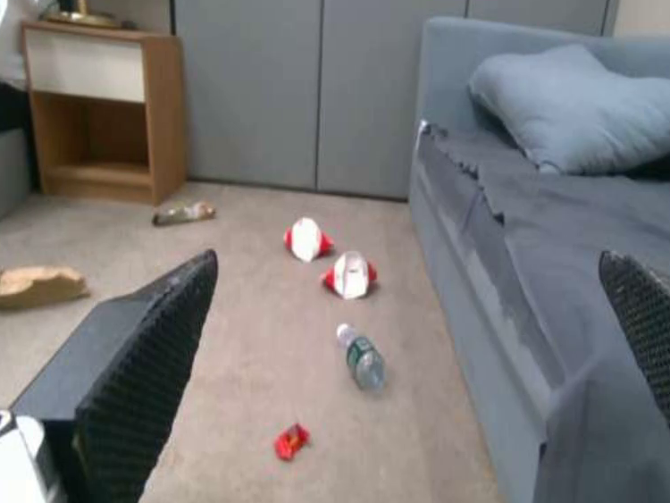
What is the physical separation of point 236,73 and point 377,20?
22.42 inches

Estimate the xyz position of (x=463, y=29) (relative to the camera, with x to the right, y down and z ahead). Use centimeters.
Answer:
(45.3, -58.5, 150.8)

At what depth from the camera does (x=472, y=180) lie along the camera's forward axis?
0.863m

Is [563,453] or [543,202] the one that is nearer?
[563,453]

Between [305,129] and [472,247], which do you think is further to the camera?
[305,129]

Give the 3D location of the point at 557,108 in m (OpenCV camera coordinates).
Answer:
(0.559, -0.269, 1.050)

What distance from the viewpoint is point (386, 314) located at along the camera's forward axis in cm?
106.6

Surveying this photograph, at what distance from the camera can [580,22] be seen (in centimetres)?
162.0

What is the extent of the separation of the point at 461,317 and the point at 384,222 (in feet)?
2.438

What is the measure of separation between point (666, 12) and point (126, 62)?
1.725m

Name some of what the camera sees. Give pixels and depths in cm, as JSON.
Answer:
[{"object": "bottle", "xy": [363, 356], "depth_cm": 81.6}]

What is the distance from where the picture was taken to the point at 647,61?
1.207 metres

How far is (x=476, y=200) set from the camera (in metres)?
0.788

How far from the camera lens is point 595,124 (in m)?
1.006

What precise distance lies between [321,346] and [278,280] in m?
0.287

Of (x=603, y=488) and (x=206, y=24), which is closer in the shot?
(x=603, y=488)

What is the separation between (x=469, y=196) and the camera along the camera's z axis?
832 mm

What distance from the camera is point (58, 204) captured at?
60.04 inches
